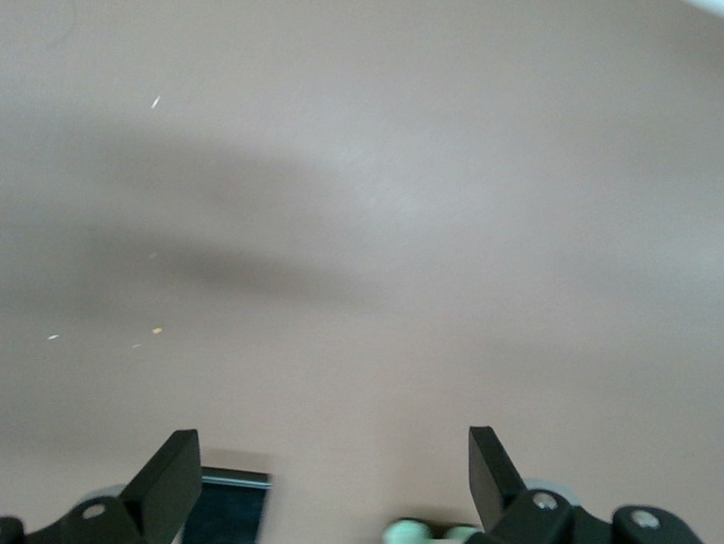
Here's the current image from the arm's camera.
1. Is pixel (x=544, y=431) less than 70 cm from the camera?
Yes.
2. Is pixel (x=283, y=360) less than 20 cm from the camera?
No.
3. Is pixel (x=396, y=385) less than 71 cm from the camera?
Yes.
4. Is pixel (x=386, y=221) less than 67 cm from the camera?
Yes.
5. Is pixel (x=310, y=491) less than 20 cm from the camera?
No.
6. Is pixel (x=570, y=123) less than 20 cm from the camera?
No.
